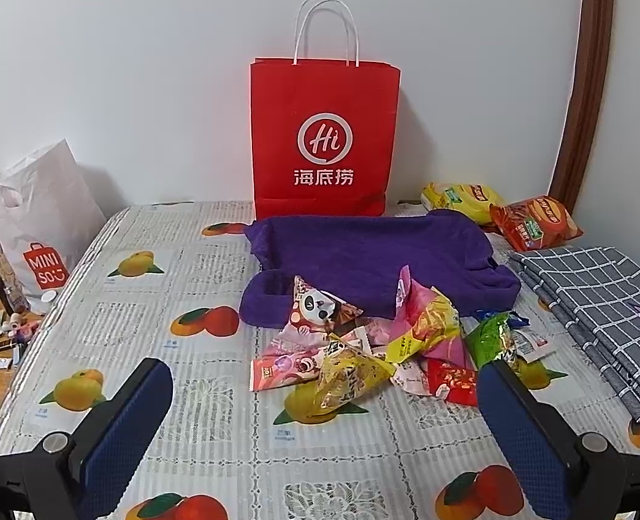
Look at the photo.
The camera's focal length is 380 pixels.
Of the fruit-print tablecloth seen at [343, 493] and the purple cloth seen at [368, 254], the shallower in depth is the fruit-print tablecloth.
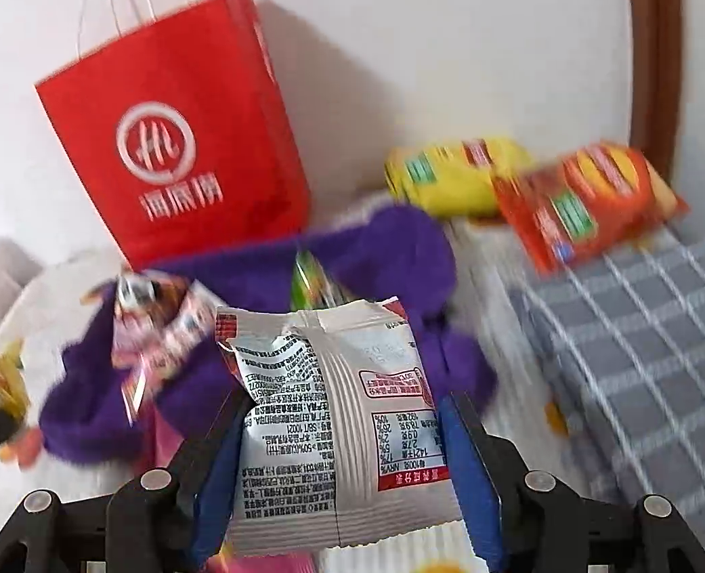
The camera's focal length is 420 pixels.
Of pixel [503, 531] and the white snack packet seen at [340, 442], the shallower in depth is pixel [503, 531].
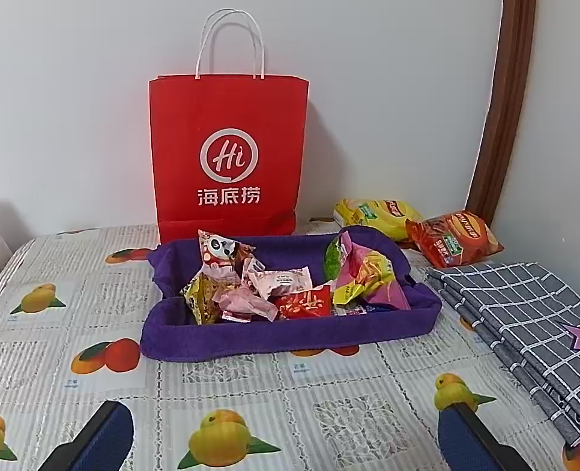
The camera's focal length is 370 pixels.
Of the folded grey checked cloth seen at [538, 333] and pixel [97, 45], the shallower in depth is the folded grey checked cloth seen at [538, 333].
